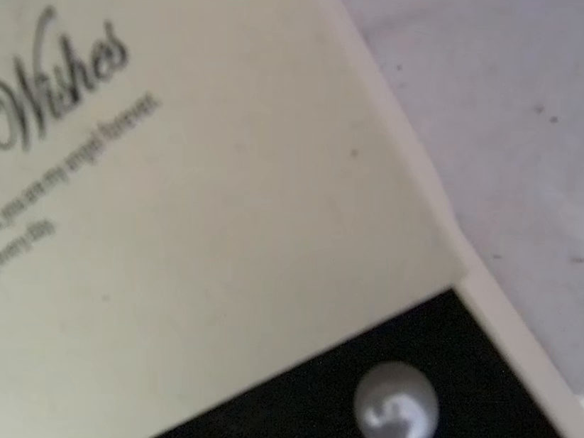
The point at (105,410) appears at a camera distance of 0.074 metres.
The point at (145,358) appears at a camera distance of 0.069 metres.
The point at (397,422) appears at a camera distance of 0.076 metres.
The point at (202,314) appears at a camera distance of 0.065 metres.
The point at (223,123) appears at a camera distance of 0.054 metres.
